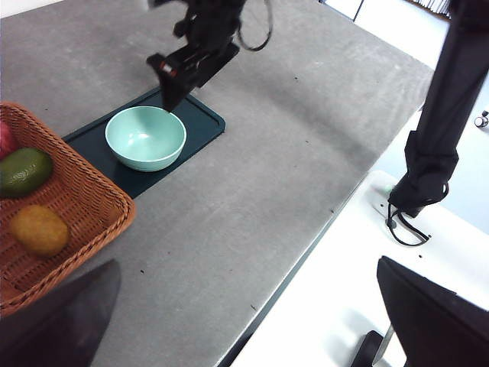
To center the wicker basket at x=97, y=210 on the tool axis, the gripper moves 0.218 m to the left and 0.138 m down.
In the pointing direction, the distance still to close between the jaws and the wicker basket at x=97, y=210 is 0.345 m.
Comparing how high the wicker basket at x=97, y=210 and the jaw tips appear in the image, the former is higher.
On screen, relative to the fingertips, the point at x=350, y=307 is lower.
